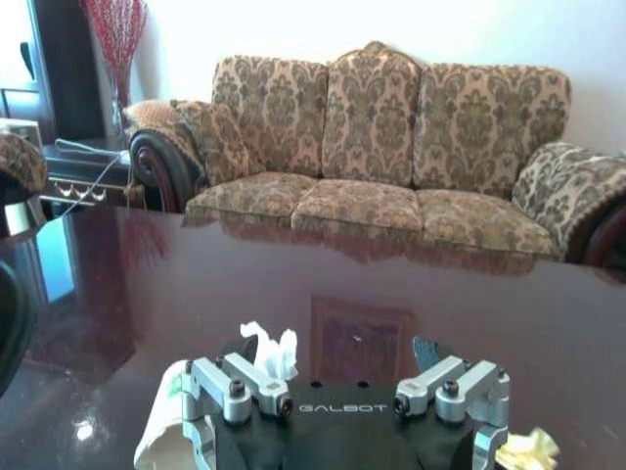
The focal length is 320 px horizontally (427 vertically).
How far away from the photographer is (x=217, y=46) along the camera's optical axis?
222.3cm

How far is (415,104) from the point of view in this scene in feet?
5.879

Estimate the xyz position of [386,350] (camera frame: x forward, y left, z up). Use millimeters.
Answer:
(563, -122, -147)

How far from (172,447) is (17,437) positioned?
0.741ft

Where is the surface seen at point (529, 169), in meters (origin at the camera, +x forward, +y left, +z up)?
(1.601, -1.068, 0.260)

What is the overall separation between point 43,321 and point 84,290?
0.325 feet

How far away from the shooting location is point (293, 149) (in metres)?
1.910

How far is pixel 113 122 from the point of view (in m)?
2.281

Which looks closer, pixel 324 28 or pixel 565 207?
pixel 565 207

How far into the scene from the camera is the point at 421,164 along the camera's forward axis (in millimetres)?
1778

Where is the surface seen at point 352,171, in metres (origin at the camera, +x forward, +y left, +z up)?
(1.854, -0.204, 0.291)

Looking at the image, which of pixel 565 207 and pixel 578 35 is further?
pixel 578 35

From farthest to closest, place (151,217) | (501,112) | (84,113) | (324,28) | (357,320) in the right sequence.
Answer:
(84,113) > (324,28) > (501,112) > (151,217) > (357,320)

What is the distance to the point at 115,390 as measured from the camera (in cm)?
45.9

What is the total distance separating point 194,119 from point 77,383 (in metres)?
1.314

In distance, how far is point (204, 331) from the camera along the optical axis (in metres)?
0.581

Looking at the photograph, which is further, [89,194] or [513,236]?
[89,194]

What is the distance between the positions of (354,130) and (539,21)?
114.9 centimetres

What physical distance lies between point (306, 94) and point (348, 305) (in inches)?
56.18

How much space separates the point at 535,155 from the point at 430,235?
32.21 inches

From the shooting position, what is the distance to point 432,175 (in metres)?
1.763

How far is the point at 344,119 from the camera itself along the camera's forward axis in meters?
1.855

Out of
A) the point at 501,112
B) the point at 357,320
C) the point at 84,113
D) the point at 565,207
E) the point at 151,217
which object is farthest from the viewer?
the point at 84,113
